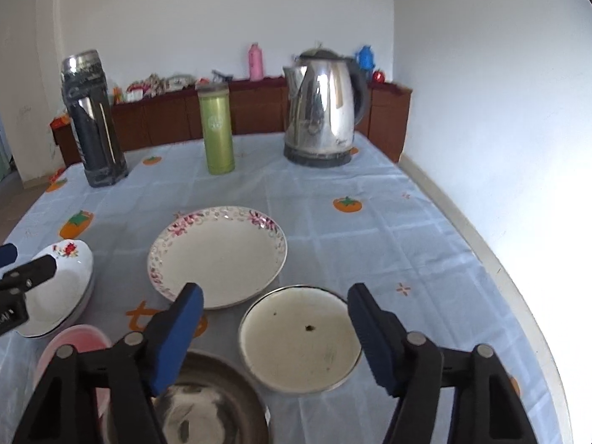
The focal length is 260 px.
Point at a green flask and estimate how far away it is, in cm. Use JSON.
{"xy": [214, 95], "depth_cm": 43.2}
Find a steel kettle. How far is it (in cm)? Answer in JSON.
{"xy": [328, 91], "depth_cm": 46.3}
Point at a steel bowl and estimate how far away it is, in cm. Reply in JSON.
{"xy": [212, 416], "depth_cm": 15.0}
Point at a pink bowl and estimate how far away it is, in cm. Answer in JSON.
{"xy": [85, 338], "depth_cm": 18.7}
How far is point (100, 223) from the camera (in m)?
0.407
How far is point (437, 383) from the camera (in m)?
0.048
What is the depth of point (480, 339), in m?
0.202
